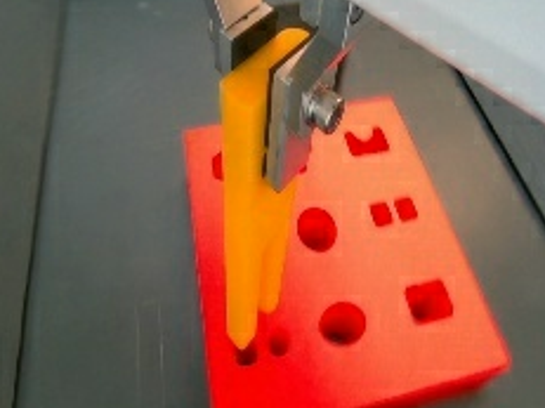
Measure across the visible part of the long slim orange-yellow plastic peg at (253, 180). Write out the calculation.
Actual size: about 14.3 cm
Opposite edges: (242, 348), (263, 49)
Apparent size = sqrt((263 - 242)^2 + (348 - 49)^2) = 300 px
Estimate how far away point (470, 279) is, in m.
0.309
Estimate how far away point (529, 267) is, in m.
0.370
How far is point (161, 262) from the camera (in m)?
0.368
